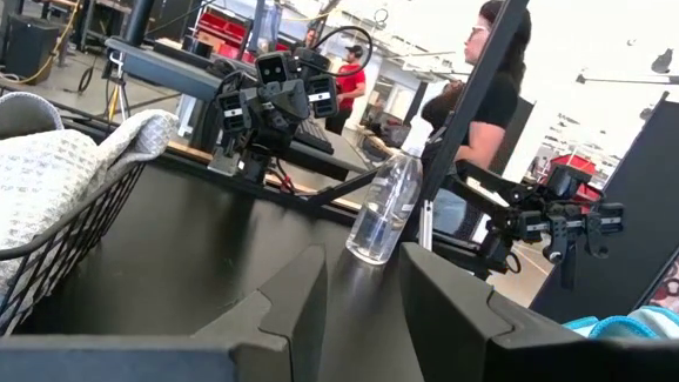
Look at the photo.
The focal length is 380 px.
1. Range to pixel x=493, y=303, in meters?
0.069
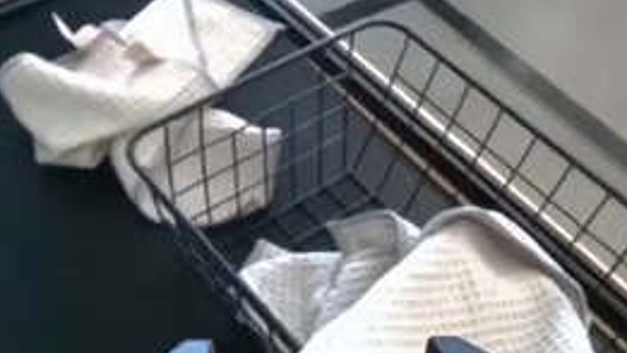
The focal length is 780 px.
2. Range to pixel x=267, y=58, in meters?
0.706
